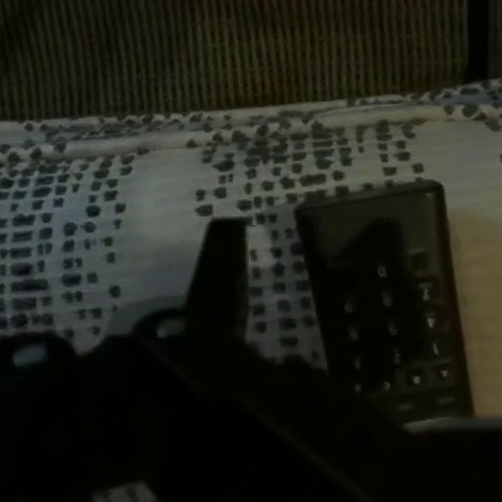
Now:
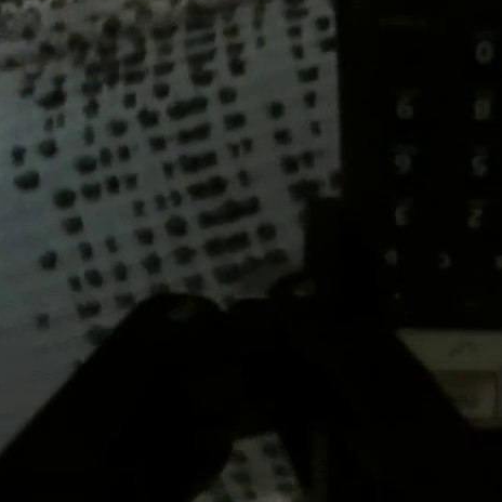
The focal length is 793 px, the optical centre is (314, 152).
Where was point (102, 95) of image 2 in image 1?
[258, 167]
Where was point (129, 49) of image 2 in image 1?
[275, 143]
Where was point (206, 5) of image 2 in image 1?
[325, 126]
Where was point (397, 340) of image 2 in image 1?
on the gripper
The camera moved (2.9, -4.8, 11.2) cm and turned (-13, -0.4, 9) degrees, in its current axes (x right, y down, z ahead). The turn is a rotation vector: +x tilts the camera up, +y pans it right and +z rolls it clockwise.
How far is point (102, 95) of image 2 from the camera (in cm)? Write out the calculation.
In image 1: (258, 167)
Lens distortion: small
Corrected for the turn = (258, 167) rotated by (13, 0.4, -9) degrees = (251, -6)
Disparity in x = 251 - 102 = 149 px
Pixels from centre = 251 - 314 = -63 px
Depth = (focal length * move right - pixels from centre * move ahead) / disparity = (793 * 2.9 - (-63) * 11.2) / 149 = (2299.7 - (-705.6)) / 149 = 3005.3 / 149 = 20.2 cm
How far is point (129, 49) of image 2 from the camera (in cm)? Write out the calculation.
In image 1: (275, 143)
Lens distortion: small
Corrected for the turn = (275, 143) rotated by (13, 0.4, -9) degrees = (264, -34)
Disparity in x = 264 - 129 = 135 px
Pixels from centre = 264 - 314 = -50 px
Depth = (focal length * move right - pixels from centre * move ahead) / disparity = (793 * 2.9 - (-50) * 11.2) / 135 = (2299.7 - (-560)) / 135 = 2859.7 / 135 = 21.2 cm
